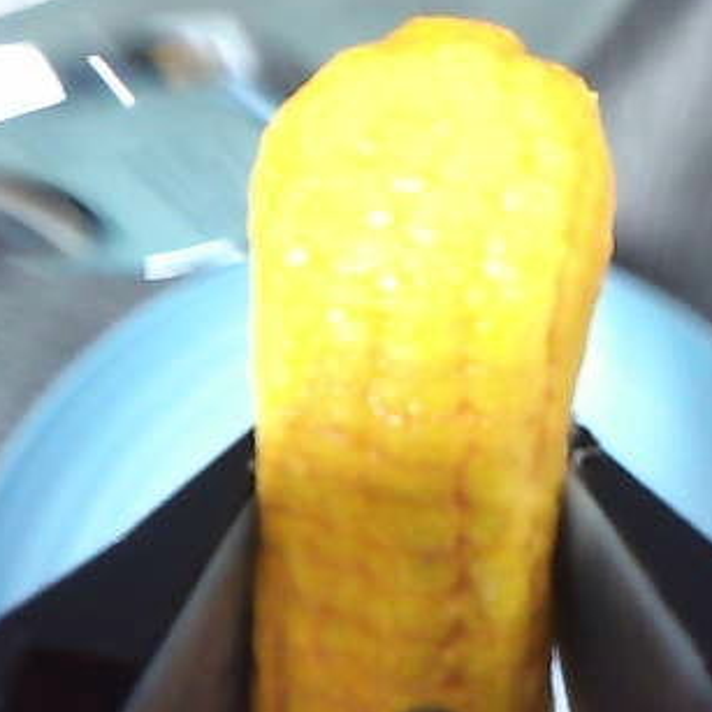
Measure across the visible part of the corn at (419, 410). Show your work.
Physical size ≈ 3.0 cm
Edge pixels: (255, 410), (570, 411)
Size in pixels = √((570 − 255)² + (411 − 410)²) = 315 px
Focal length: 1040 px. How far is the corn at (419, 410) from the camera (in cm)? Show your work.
Depth = focal length × physical size ÷ size in pixels = 1040 × 3.0 ÷ 315 = 9.9 cm
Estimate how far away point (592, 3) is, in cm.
21.3
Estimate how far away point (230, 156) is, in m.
0.176
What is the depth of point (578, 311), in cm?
9.9
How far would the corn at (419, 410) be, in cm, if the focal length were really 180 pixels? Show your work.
Depth = focal length × physical size ÷ size in pixels = 180 × 3.0 ÷ 315 = 1.7 cm
